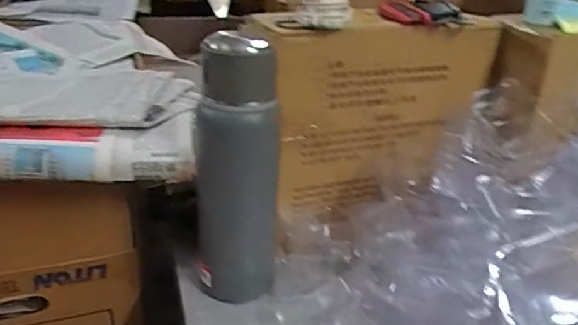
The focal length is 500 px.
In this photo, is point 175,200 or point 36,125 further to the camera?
point 175,200

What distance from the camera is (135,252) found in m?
0.626

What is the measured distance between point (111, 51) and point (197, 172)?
0.482 metres

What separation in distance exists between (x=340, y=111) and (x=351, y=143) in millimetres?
45

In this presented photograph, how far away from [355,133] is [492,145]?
149 millimetres

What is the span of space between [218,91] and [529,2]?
38.8 centimetres

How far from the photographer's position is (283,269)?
1.858ft

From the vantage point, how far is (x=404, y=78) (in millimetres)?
564

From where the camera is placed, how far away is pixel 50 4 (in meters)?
1.380

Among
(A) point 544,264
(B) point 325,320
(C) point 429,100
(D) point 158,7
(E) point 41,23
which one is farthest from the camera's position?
(D) point 158,7

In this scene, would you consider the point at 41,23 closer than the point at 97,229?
No

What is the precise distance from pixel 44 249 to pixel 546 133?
0.593 m

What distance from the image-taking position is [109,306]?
2.142ft

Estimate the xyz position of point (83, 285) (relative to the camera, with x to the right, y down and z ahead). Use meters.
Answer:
(-0.260, 0.156, 0.627)

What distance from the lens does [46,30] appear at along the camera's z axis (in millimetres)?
1093

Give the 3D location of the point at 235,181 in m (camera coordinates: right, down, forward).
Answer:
(-0.053, 0.019, 0.493)

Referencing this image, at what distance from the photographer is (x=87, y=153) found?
480 mm

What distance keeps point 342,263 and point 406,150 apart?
16.5 cm

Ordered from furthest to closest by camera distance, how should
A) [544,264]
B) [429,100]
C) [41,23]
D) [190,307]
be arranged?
[41,23]
[429,100]
[190,307]
[544,264]

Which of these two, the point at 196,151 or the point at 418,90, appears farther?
the point at 418,90

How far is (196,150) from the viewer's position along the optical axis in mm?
496

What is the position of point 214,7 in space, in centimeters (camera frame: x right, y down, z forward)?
(-41.7, -86.4, 277.1)

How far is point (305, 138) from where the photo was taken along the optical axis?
1.825 feet
